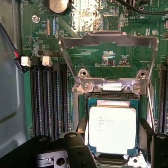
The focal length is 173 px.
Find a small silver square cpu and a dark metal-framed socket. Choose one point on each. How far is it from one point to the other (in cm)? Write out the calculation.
Small silver square cpu: pixel (112, 127), depth ~ 14.6 cm
Dark metal-framed socket: pixel (110, 87), depth ~ 15.8 cm
Offset in the image plane ~ 3.4 cm
Depth offset = 15.8 - 14.6 = 1.2 cm
Total distance = sqrt(offset in the image plane**2 + depth offset**2) = sqrt(3.4**2 + 1.2**2) = 3.6 cm
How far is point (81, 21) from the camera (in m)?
0.16
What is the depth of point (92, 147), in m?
0.15
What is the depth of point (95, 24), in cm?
15.9
